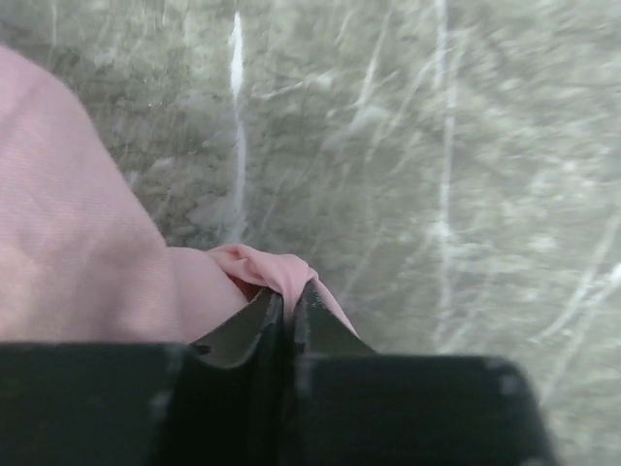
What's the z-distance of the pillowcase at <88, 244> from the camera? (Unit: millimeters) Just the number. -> 140
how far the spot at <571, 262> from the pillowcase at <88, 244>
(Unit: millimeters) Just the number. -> 273
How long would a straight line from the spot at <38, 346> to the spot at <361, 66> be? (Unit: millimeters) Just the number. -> 172
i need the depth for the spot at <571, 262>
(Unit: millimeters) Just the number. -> 244
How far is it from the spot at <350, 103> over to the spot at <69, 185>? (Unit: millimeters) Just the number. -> 122
